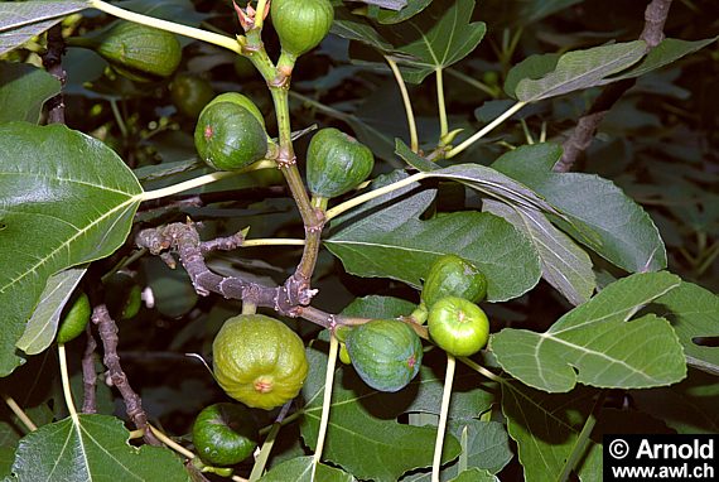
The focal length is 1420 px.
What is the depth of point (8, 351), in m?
0.745
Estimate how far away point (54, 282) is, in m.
0.763
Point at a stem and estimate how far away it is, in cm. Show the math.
Position in the image: (203, 181)
Edges: (140, 198), (274, 162)
Span in pixels = sqrt((274 - 140)^2 + (198 - 162)^2) = 139 px
Actual span ≈ 7.5 cm
Depth = focal length * actual span / span in pixels = 1420 * 7.5 / 139 = 76.6 cm
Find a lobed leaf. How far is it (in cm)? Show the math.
Position in the image: (601, 343)
Edges: (500, 364), (671, 328)
Span in pixels = sqrt((671 - 500)^2 + (364 - 328)^2) = 175 px
Actual span ≈ 8.5 cm
Depth = focal length * actual span / span in pixels = 1420 * 8.5 / 175 = 69.0 cm
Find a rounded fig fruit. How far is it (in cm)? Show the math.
Position in the image: (259, 361)
Edges: (222, 327), (297, 394)
Span in pixels = sqrt((297 - 222)^2 + (394 - 327)^2) = 101 px
Actual span ≈ 5.1 cm
Depth = focal length * actual span / span in pixels = 1420 * 5.1 / 101 = 71.7 cm
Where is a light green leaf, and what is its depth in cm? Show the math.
Position in the image: (437, 239)
Edges: (326, 241), (537, 259)
Span in pixels = sqrt((537 - 326)^2 + (259 - 241)^2) = 212 px
Actual span ≈ 12.5 cm
Depth = focal length * actual span / span in pixels = 1420 * 12.5 / 212 = 83.7 cm
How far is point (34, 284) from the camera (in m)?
0.739
